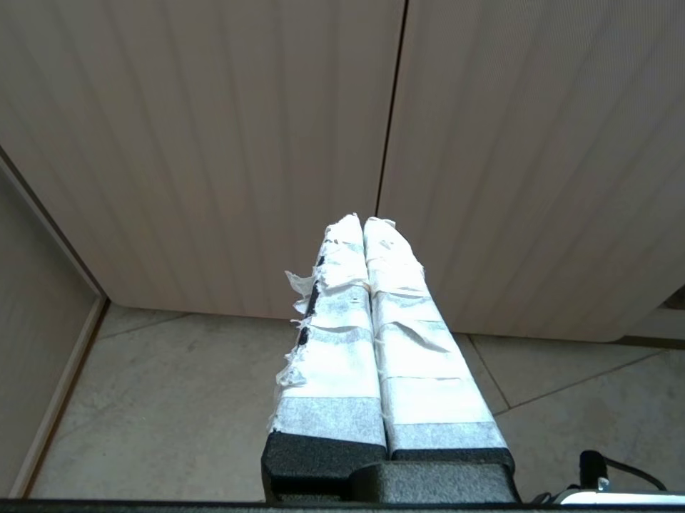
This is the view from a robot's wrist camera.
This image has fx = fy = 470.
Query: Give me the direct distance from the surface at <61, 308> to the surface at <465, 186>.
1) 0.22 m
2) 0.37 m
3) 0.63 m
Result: 3
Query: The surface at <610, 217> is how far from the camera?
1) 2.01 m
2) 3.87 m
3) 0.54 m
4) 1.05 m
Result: 3
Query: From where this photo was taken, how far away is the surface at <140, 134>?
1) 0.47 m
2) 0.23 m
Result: 1
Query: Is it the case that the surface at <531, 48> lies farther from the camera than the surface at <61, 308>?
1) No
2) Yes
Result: 1
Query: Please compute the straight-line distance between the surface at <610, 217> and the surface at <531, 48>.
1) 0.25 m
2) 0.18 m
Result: 1
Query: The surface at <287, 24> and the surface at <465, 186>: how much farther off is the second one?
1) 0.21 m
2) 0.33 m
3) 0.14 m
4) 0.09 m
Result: 3
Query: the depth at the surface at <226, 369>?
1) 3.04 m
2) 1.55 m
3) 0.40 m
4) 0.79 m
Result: 4
